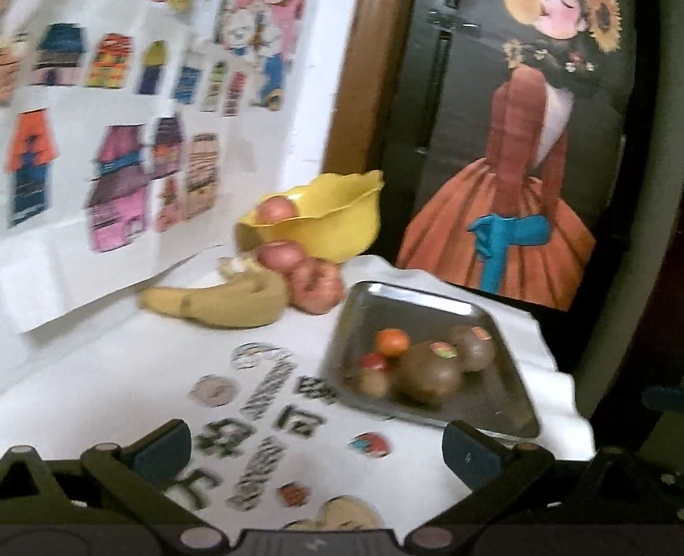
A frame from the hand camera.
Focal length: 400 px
[request] Could you check which is nearer to the camera, the spot at pixel (269, 438) or the spot at pixel (121, 218)?
[reply] The spot at pixel (269, 438).
[request] Is the spot at pixel (190, 305) further away from the camera than the spot at pixel (108, 487)?
[reply] Yes.
[request] How far into the scene is the spot at pixel (482, 26), counting from the camera? Roughly is fine. Spell it out.
[reply] Thirty-one inches.
[request] Which is closer to the camera if you compare the spot at pixel (432, 133) and the spot at pixel (333, 455)?
[reply] The spot at pixel (333, 455).
[request] How far do you reckon the spot at pixel (333, 455) is from the spot at pixel (108, 487)? Roughly is fine. Spell it out.
[reply] Eight inches.
